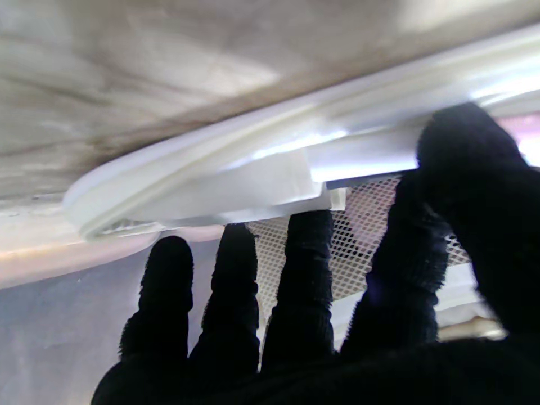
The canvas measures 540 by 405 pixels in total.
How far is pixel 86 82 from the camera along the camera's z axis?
0.167 ft

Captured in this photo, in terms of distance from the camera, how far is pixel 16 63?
43mm

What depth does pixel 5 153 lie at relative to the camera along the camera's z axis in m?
0.073

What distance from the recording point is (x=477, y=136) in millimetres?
64

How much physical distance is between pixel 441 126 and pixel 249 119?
4.4 cm

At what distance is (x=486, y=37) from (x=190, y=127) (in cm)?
6.8

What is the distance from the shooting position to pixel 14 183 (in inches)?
3.76

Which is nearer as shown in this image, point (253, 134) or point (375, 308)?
point (253, 134)

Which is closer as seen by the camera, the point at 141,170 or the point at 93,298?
the point at 141,170

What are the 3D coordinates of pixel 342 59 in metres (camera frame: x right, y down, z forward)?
(0.014, -0.029, 0.061)

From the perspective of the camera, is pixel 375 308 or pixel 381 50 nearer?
pixel 381 50

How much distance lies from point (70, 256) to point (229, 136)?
1.299 ft

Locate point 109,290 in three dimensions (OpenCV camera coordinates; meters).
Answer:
(-0.215, 0.118, 0.411)

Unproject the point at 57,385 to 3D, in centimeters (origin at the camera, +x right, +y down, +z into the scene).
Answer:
(-23.1, 19.8, 33.0)

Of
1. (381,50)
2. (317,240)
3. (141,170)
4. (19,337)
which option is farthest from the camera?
(19,337)

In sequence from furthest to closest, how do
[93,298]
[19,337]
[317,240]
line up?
[93,298], [19,337], [317,240]

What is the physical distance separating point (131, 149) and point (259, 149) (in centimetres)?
3.7

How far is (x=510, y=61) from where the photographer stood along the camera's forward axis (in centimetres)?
6.1

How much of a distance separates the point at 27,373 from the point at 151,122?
0.382 metres

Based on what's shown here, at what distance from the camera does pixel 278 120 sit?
7.3 cm

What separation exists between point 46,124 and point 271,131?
48 millimetres

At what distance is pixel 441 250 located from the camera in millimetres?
95

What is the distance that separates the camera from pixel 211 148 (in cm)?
7.8
